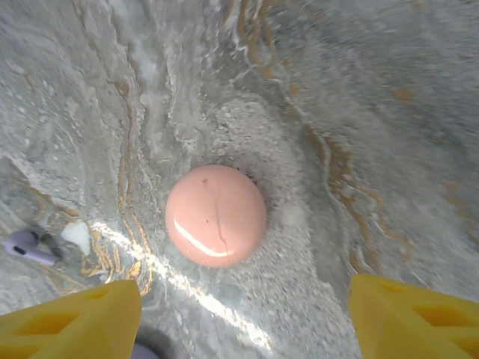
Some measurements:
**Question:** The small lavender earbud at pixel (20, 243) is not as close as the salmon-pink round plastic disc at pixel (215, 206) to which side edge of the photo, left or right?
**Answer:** Right

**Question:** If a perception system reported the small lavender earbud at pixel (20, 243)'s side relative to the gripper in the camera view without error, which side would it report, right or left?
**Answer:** Left

